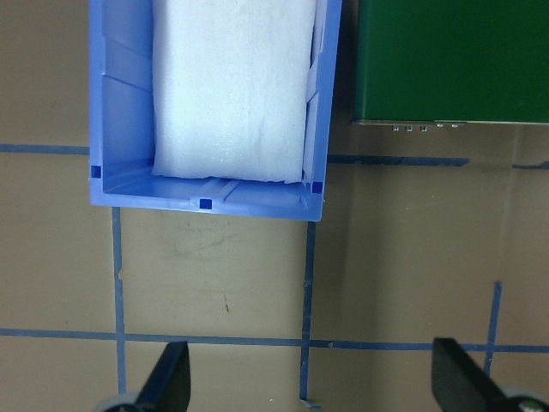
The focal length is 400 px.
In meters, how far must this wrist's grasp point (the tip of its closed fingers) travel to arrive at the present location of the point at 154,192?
0.248

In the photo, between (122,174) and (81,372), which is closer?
(122,174)

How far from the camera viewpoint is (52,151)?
0.474 metres

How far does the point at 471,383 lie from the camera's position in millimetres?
115

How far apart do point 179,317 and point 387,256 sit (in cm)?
27.4

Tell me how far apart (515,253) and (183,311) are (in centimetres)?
42.4

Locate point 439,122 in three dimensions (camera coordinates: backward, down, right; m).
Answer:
(-0.397, -0.085, 0.162)

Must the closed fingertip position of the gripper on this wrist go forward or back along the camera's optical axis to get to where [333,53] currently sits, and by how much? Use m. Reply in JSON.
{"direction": "forward", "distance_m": 0.162}

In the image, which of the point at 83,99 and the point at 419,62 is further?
the point at 83,99

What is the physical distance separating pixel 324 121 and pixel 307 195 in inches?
2.71

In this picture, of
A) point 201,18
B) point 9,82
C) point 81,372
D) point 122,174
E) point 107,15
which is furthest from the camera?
point 81,372

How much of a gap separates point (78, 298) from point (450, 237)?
47.4 centimetres

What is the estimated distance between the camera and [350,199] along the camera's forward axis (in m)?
0.483

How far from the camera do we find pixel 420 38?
0.383 metres

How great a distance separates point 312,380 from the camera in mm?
524

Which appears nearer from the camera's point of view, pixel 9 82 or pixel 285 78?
pixel 285 78

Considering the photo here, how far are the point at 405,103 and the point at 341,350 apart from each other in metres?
0.317

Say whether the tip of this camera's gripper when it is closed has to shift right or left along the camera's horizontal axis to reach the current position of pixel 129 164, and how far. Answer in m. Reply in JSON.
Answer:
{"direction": "left", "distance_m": 0.158}

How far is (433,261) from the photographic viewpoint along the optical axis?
1.627ft

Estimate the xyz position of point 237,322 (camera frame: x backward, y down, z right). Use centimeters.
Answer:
(-51.1, 14.7, -5.1)

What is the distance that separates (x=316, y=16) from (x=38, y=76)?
325 millimetres

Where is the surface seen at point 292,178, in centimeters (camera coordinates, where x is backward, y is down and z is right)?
(-44.7, -3.3, 1.7)

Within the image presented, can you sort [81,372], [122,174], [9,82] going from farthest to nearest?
[81,372] → [9,82] → [122,174]

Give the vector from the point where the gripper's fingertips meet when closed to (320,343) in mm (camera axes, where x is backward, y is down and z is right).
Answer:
(-355, 119, 44)

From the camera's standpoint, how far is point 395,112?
0.394 metres

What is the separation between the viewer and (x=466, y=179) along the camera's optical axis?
478 mm

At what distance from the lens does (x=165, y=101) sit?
43.1 centimetres
